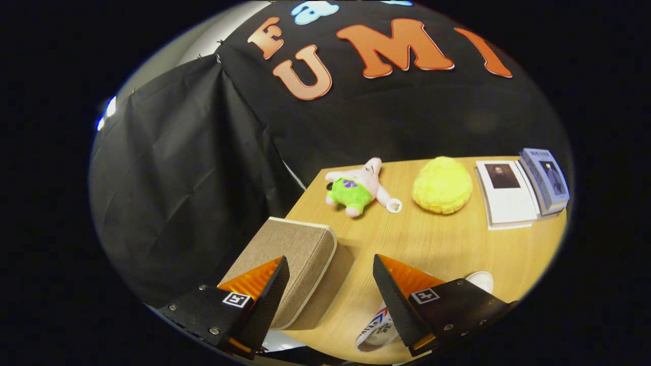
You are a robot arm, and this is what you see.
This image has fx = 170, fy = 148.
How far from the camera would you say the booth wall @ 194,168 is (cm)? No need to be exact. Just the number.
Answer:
67
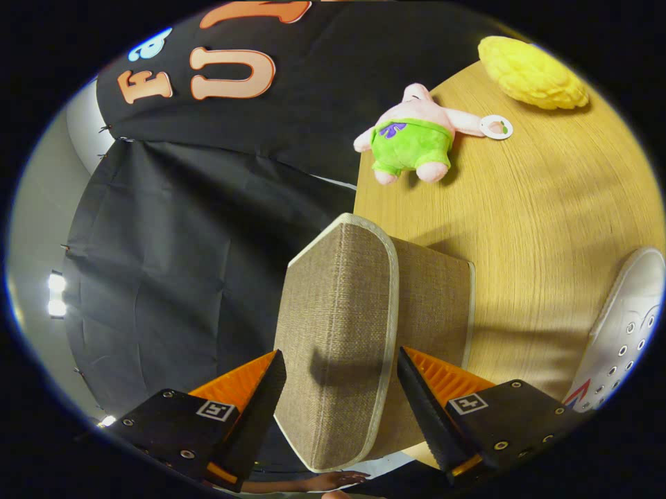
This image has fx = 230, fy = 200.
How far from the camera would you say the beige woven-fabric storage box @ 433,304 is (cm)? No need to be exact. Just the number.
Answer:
20
